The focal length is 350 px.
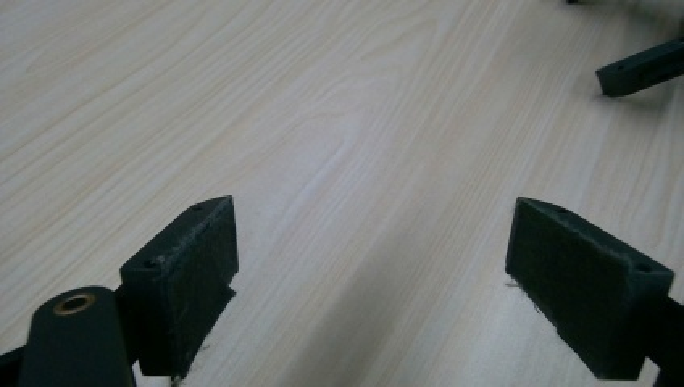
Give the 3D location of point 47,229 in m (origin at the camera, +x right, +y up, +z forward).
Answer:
(-0.144, -0.018, 0.169)

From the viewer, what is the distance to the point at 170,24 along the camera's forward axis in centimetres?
24.1

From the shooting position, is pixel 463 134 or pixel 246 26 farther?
pixel 246 26

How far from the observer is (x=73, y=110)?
20.3 centimetres

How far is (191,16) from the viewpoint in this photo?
0.246 meters

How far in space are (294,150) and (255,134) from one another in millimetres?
25

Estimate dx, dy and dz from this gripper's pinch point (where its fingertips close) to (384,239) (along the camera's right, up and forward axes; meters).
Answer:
(0.011, -0.015, 0.059)

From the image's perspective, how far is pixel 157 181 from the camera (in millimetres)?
184

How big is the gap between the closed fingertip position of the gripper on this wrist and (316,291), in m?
0.063

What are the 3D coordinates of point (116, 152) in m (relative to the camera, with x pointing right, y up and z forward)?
(-0.124, 0.023, 0.191)

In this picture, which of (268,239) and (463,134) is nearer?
(268,239)

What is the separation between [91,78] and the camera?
0.216 meters

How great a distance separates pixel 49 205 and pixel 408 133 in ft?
0.635

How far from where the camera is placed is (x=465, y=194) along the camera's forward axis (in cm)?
18.7

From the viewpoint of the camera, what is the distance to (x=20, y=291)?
156mm

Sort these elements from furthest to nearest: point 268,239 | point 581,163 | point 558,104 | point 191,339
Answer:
point 558,104 > point 581,163 > point 268,239 > point 191,339

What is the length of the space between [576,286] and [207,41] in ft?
0.808

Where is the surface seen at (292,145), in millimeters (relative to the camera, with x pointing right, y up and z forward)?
(-28, 27, 197)

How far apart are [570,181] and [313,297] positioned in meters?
0.154

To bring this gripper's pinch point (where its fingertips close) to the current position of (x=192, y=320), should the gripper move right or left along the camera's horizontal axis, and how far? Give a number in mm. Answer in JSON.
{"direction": "left", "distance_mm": 40}

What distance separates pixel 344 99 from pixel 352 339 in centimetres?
13.7

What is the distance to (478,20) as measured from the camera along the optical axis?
10.10 inches

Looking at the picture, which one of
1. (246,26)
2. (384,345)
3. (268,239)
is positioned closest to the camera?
(384,345)

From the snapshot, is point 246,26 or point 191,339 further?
point 246,26

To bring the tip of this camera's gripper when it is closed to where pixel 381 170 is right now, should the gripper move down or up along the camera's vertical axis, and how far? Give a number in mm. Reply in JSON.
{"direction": "up", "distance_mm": 20}

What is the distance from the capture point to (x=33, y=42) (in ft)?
0.749

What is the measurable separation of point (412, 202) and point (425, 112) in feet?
0.207
